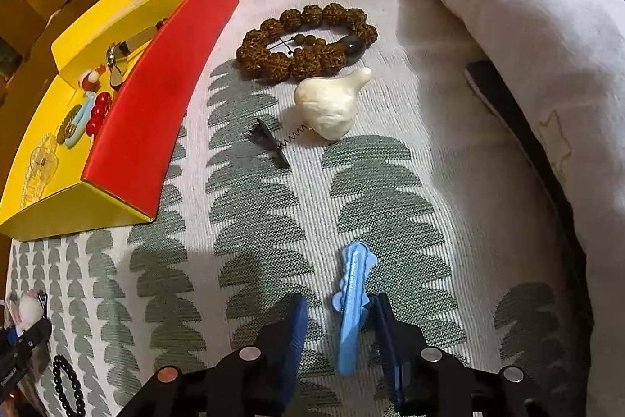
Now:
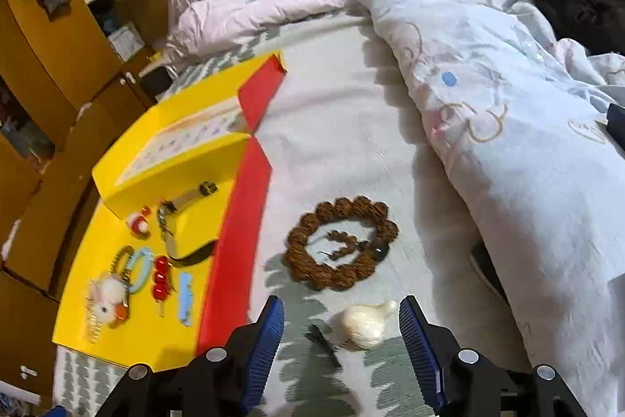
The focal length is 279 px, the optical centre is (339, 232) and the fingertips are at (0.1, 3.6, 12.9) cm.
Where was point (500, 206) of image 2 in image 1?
out of view
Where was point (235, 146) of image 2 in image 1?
out of view
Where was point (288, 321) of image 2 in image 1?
[228, 121]
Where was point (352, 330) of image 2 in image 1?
[307, 97]
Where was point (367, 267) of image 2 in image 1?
[335, 56]
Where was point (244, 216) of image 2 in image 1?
[194, 26]
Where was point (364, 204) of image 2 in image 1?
[338, 9]
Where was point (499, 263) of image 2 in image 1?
[505, 58]
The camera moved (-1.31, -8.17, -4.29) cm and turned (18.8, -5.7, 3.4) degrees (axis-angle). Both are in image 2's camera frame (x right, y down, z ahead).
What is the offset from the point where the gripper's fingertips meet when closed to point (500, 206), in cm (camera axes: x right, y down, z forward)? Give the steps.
Match in image 1: out of view, so can't triangulate
Depth: about 16.1 cm
Right of the camera: about 10.5 cm
Down from the camera: about -1.7 cm
Offset = (right, down, depth) - fingertips = (10.5, -1.7, 16.1) - (0.1, 3.6, 12.9) = (10.4, -5.3, 3.2) cm
If I closed now, would that point be between the fingertips? no
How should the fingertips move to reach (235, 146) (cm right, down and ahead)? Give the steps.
Match in image 1: out of view, so can't triangulate
Depth: about 29.4 cm
Right of the camera: about -12.0 cm
Down from the camera: about -9.9 cm
Offset = (right, down, depth) - fingertips = (-12.0, -9.9, 29.4) - (0.1, 3.6, 12.9) = (-12.1, -13.5, 16.5) cm
If I closed now, would that point be between the fingertips? no
